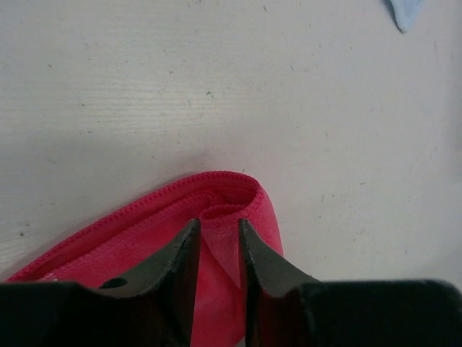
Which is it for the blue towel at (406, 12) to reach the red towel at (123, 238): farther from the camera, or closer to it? closer
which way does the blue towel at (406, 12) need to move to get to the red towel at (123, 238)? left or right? left
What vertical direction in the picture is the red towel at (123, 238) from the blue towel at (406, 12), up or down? down
